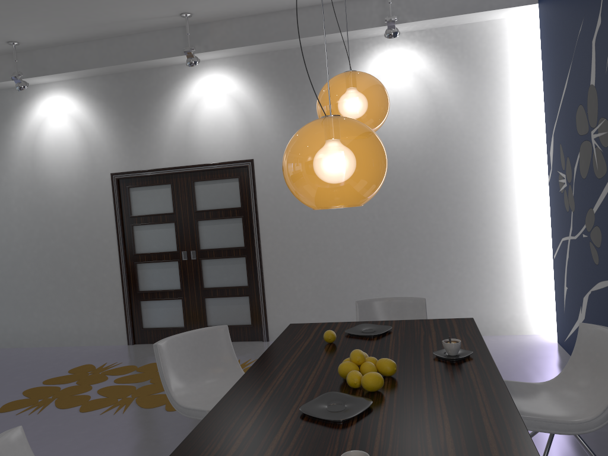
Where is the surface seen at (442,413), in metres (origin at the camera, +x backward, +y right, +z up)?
(-1.83, 0.48, -0.65)

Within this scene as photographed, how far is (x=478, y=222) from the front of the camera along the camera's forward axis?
17.8 feet

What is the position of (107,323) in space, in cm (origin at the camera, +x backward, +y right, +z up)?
(-636, -238, -115)

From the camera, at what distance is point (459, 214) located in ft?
17.9

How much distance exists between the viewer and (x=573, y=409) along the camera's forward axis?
2502mm

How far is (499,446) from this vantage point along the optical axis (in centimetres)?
157

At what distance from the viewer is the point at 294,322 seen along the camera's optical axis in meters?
5.88

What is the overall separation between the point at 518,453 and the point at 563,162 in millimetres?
3525

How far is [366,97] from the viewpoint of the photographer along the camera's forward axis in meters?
2.41

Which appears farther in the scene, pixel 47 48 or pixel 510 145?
pixel 47 48

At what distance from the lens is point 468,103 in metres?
5.36

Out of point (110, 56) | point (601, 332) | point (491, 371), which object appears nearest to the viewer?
point (491, 371)

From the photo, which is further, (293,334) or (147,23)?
(147,23)

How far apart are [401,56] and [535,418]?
4.07 metres

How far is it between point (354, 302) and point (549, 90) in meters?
2.81

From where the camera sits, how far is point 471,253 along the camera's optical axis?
17.9ft

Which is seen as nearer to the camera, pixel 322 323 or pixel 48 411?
pixel 322 323

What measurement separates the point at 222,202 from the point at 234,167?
43 cm

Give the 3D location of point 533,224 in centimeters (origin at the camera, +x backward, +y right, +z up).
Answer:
(-531, 232, 4)

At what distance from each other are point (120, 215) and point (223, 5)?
2694 millimetres

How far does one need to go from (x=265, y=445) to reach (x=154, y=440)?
2245mm

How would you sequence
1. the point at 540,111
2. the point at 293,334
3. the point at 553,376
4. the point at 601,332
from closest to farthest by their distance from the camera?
the point at 601,332
the point at 293,334
the point at 553,376
the point at 540,111

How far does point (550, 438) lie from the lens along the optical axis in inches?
99.1
